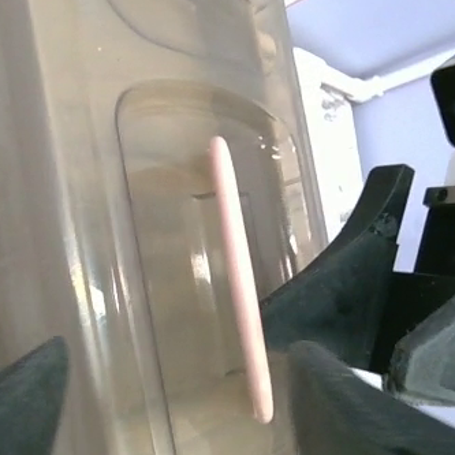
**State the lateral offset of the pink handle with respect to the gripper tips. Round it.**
Right by 1 inch.

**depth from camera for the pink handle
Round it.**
8 inches.

